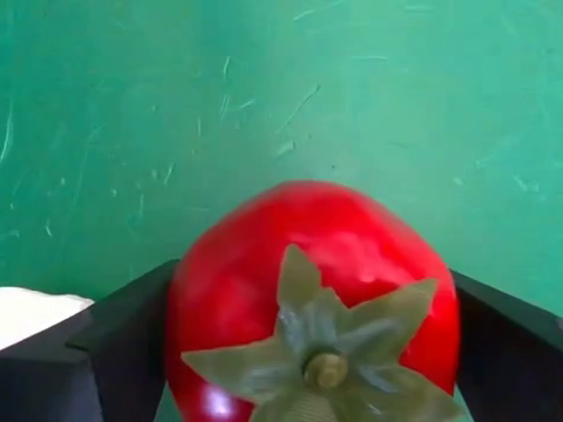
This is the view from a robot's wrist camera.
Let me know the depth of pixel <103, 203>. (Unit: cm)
13.4
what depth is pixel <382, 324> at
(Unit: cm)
6.9
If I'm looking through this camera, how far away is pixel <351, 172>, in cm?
13.2
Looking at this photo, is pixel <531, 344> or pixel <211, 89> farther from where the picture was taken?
pixel <211, 89>
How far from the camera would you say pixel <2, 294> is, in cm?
10.6
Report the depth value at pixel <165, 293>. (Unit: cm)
8.4
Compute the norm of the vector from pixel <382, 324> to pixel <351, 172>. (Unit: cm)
7.2
